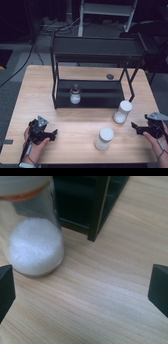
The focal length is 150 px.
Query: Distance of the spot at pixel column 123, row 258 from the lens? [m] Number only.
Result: 0.215
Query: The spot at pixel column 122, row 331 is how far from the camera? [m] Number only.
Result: 0.162
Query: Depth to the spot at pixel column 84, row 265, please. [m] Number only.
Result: 0.201
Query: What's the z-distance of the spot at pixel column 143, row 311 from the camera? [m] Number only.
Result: 0.177
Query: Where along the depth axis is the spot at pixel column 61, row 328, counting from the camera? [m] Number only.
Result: 0.155
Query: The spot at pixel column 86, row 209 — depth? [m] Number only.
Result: 0.245
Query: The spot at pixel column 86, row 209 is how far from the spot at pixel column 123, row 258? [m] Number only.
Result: 0.097
